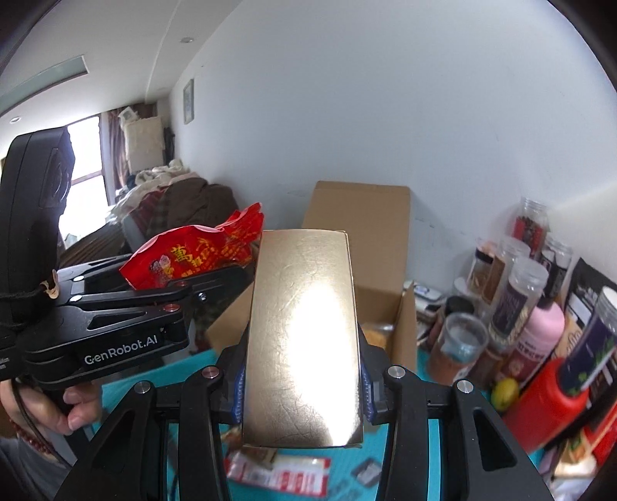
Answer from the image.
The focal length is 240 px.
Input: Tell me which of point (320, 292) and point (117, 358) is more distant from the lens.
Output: point (320, 292)
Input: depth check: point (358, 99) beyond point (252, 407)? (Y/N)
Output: Y
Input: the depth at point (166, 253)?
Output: 10.7 cm
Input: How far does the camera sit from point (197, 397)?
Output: 6.7 cm
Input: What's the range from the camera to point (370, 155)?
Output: 52.9 cm
